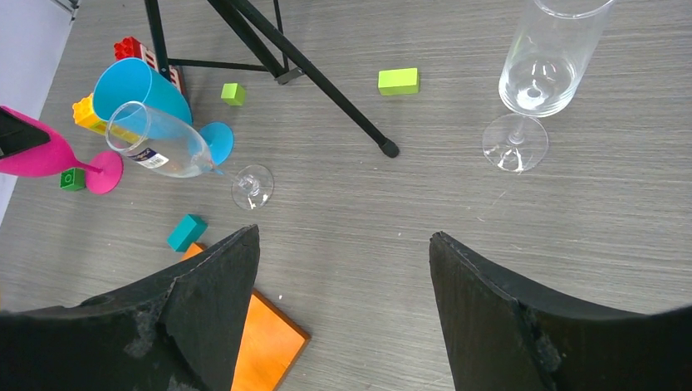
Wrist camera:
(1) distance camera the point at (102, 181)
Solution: About 23.8in
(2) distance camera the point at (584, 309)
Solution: About 2.7in
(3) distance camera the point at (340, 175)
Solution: About 18.9in
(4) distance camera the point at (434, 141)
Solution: About 17.9in
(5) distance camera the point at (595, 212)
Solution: About 15.1in
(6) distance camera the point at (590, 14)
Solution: About 7.8in
